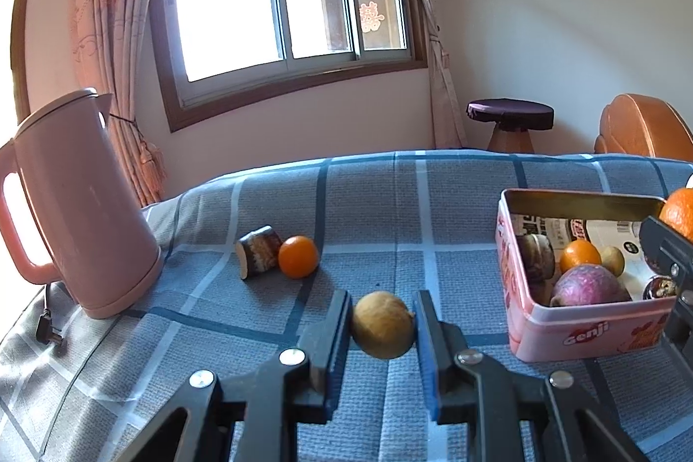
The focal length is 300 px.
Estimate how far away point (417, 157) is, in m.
0.32
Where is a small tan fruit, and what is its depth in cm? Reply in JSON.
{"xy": [383, 326], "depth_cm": 10.2}
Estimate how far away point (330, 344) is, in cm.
8.6
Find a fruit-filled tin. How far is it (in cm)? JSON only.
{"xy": [542, 333], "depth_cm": 14.4}
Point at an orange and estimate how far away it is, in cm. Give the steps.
Position in the image: (297, 256)
Edge pixels: (298, 235), (298, 278)
Span in pixels = 278 - 235 = 43 px
Actual span ≈ 3.7 cm
Depth = focal length · actual span / span in pixels = 300 · 3.7 / 43 = 25.8 cm
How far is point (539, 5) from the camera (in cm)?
159.7
